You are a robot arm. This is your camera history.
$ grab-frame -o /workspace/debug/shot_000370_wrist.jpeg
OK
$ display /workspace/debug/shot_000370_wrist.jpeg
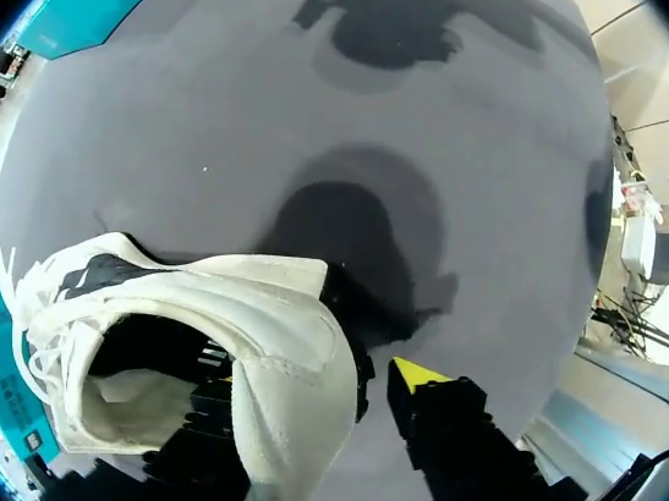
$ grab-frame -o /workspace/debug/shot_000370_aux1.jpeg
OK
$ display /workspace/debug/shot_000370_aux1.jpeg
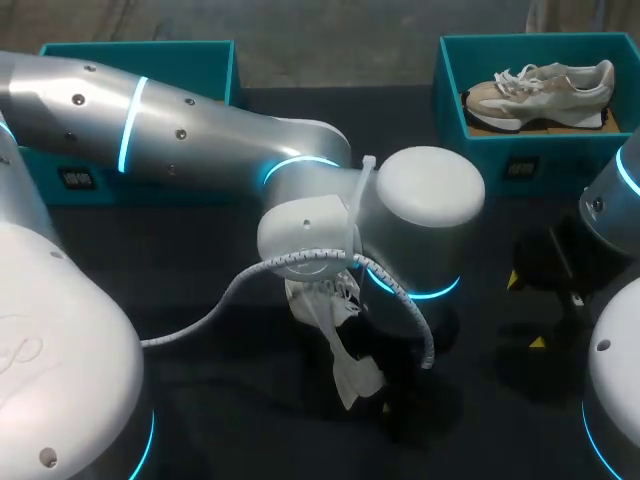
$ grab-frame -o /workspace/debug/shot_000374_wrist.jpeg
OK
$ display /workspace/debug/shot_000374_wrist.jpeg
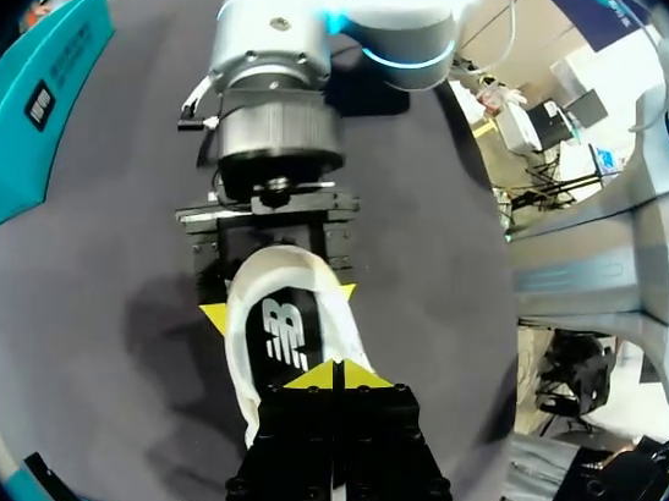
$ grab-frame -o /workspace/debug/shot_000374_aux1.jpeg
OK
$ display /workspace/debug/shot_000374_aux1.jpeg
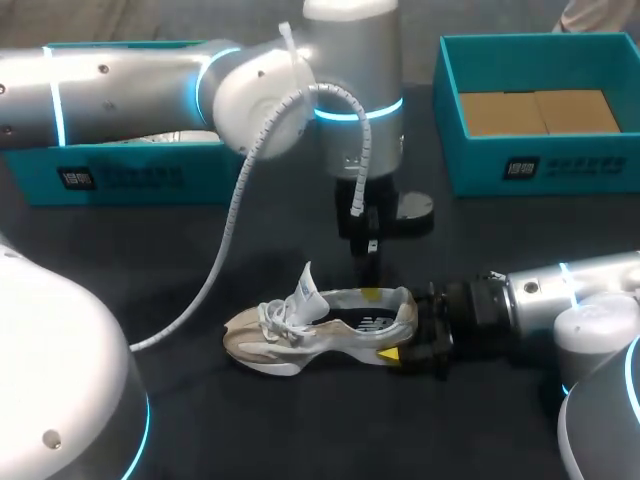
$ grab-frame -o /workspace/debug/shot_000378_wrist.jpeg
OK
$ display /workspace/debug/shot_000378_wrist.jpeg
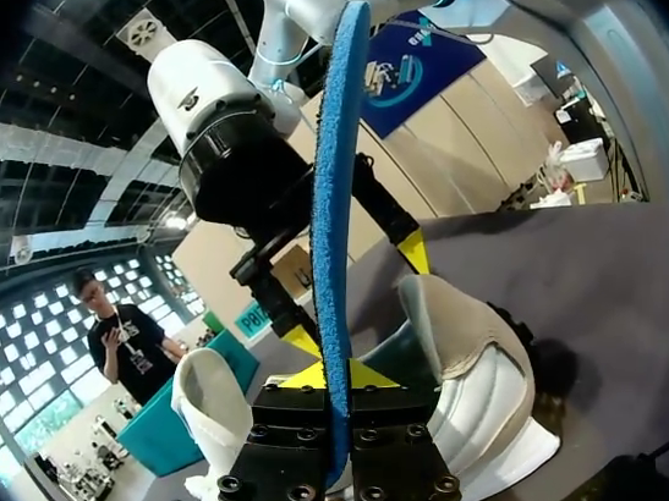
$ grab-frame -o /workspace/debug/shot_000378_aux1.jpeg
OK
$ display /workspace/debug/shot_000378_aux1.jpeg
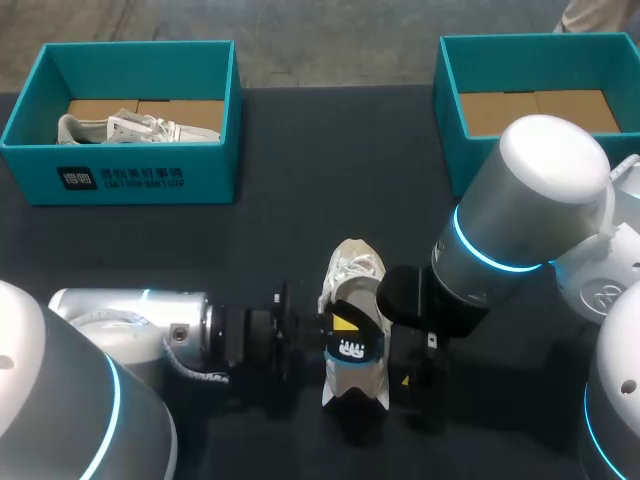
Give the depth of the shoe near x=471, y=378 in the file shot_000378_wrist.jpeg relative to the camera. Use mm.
72 millimeters.

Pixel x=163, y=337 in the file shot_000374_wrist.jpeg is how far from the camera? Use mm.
189 millimeters.

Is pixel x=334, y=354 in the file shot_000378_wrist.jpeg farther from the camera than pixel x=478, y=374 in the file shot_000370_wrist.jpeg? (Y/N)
N.

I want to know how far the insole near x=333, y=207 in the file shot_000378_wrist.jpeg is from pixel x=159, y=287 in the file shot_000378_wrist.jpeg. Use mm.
8000 millimeters.

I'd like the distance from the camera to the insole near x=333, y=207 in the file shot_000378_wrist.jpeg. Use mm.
65 millimeters.

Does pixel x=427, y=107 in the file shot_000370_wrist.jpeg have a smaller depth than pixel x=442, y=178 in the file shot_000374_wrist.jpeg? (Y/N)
Y.

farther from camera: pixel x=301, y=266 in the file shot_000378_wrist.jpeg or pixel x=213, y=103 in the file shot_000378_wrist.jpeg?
Pixel x=301, y=266 in the file shot_000378_wrist.jpeg.

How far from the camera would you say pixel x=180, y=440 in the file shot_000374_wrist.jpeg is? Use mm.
169 millimeters.

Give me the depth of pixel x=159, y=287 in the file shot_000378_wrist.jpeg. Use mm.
6177 millimeters.

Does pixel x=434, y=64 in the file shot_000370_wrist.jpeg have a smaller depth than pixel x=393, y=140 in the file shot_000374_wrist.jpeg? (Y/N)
Y.

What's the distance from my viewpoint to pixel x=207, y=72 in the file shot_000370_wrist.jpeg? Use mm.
147 millimeters.

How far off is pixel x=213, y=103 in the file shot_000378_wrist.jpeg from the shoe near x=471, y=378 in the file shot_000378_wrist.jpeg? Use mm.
233 millimeters.

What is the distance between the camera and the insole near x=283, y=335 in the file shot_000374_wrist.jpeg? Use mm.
187 millimeters.

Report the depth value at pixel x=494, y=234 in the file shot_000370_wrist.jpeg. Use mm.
155 millimeters.

